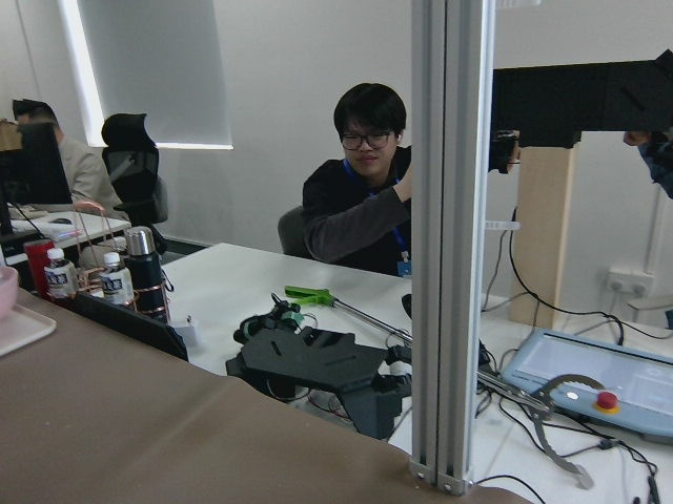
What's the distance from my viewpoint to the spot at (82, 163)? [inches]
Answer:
101.5
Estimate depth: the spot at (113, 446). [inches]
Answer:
26.0
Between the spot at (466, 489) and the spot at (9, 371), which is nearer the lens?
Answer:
spot at (466, 489)
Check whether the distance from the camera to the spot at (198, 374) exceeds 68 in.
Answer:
No
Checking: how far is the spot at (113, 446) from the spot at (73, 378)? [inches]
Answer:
8.8
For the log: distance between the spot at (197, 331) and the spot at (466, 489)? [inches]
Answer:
28.3
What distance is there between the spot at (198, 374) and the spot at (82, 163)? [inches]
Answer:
86.6
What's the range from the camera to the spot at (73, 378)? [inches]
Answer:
32.4
